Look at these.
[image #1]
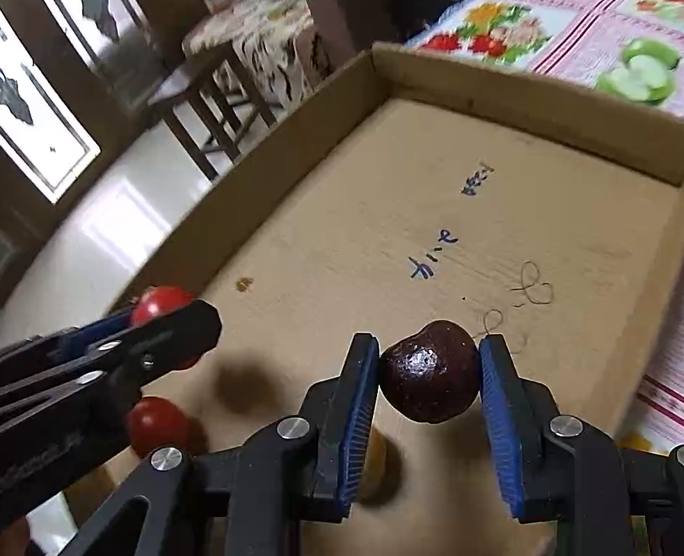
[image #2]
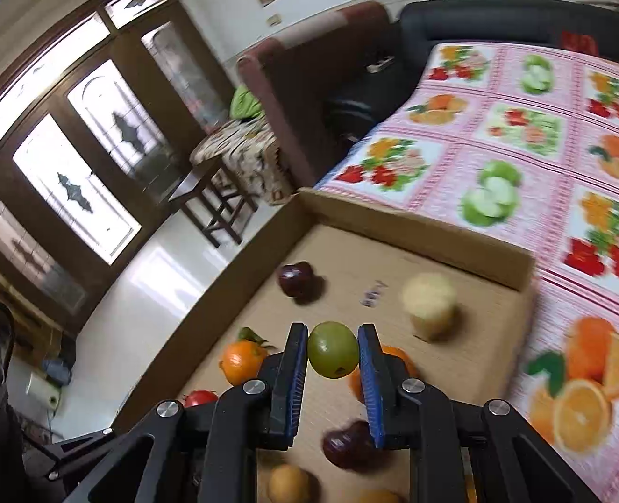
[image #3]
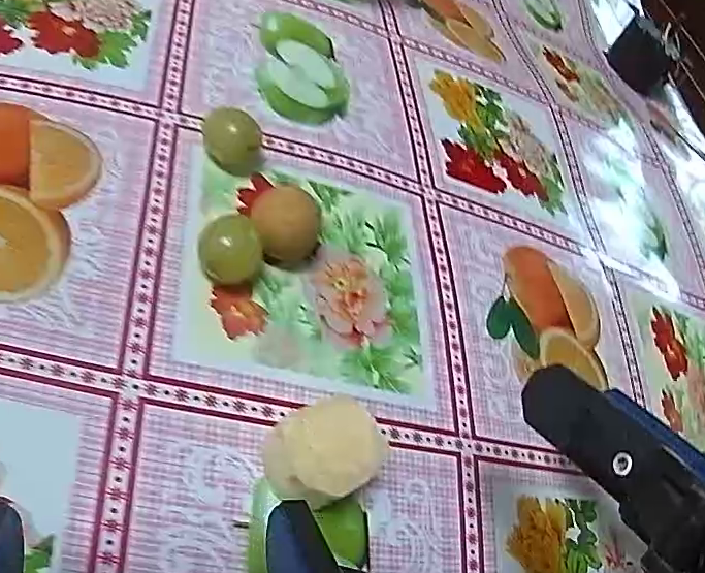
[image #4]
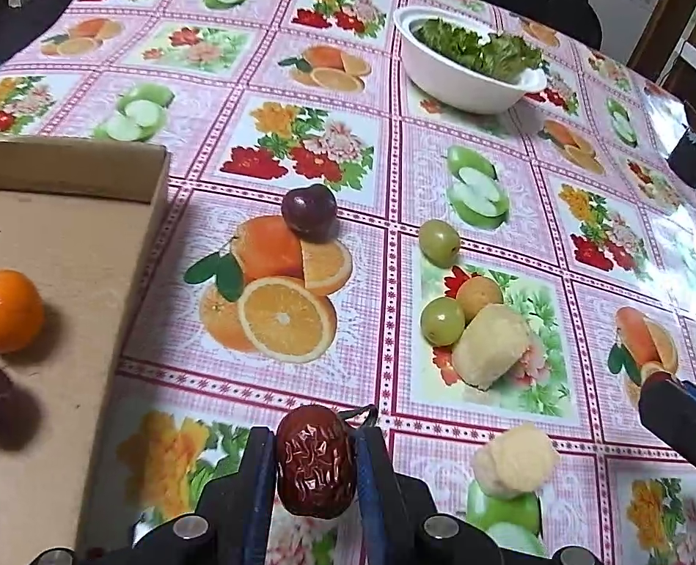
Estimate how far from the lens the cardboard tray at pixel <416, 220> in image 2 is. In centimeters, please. ~18.1 cm
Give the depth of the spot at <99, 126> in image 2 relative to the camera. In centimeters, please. ~197.3 cm
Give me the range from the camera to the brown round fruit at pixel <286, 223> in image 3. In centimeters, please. ~21.9 cm
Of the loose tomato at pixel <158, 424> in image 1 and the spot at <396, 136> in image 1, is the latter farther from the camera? Yes
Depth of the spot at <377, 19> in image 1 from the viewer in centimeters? ~118.1 cm
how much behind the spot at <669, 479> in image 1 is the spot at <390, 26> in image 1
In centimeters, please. ~116.7 cm
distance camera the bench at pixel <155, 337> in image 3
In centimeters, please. ~19.2 cm
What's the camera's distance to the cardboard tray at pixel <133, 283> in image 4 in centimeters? ~15.9 cm
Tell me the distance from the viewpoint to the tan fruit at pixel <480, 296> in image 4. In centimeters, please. ~21.9 cm
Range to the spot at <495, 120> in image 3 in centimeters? ~36.6 cm
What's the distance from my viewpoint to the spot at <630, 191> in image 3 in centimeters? ~41.1 cm
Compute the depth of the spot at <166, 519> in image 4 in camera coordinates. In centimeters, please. ~14.0 cm
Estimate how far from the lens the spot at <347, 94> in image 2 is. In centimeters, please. ~115.8 cm
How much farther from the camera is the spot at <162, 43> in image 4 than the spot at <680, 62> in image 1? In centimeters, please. 16.6 cm
